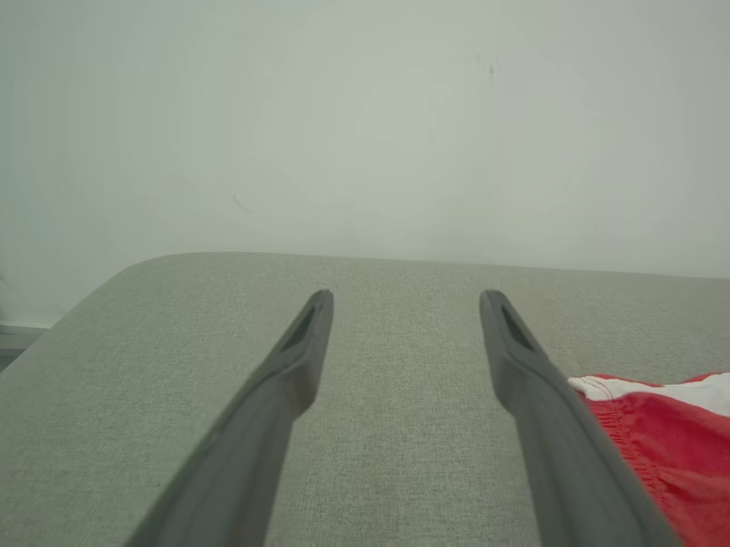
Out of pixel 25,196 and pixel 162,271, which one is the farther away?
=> pixel 25,196
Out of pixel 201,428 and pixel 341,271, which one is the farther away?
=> pixel 341,271
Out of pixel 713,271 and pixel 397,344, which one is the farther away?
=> pixel 713,271
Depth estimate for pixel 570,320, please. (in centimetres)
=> 36.4
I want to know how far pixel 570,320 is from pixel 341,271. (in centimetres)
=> 25.6
